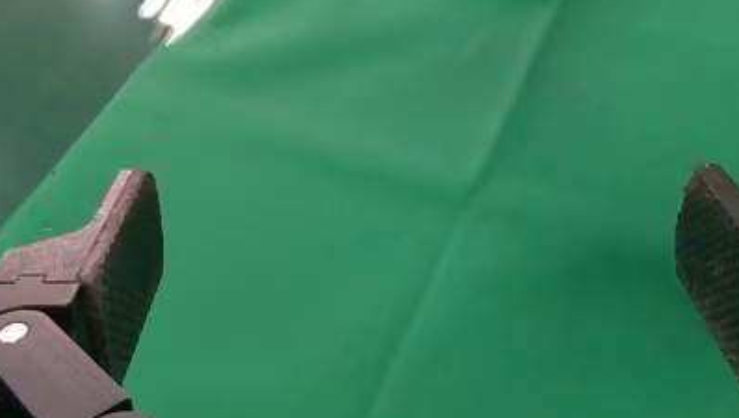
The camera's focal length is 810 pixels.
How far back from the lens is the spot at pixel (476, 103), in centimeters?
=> 69.1 centimeters
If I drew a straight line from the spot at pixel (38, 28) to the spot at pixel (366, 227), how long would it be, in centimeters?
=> 38.3 centimeters
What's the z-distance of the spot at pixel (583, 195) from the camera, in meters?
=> 0.635 meters
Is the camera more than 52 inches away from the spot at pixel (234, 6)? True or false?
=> false
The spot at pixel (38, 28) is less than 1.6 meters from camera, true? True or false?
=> true
